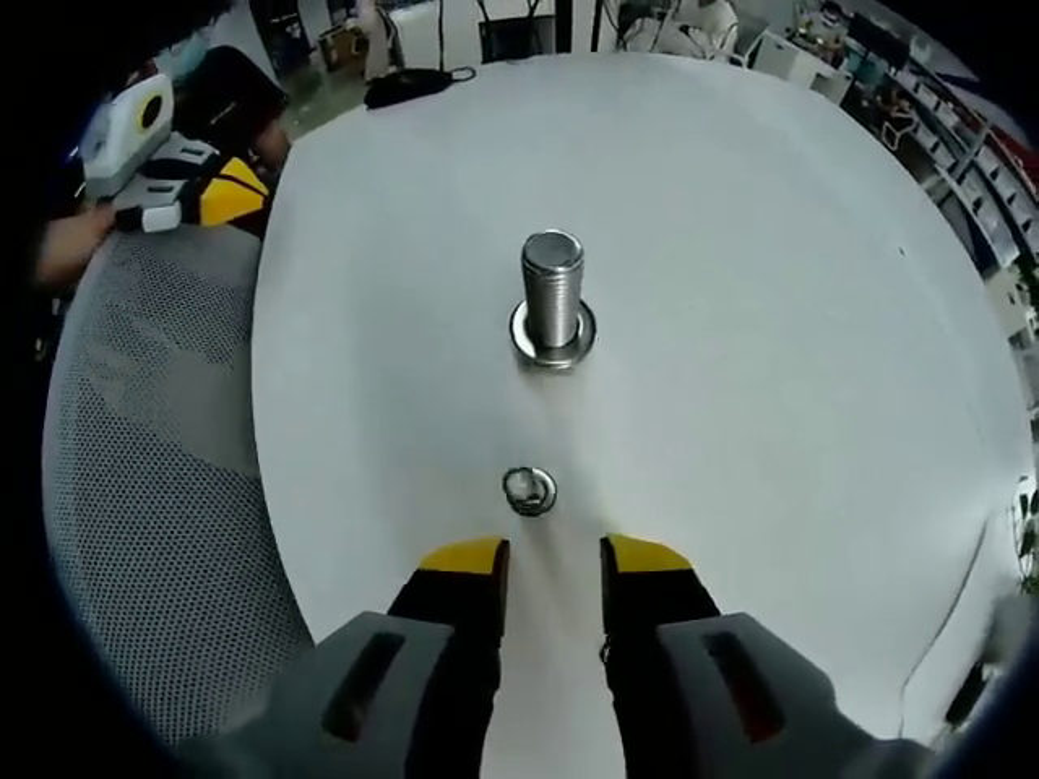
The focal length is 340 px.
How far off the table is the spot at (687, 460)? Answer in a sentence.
It's 0 millimetres up.
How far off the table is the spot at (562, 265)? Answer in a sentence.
It's 66 millimetres up.
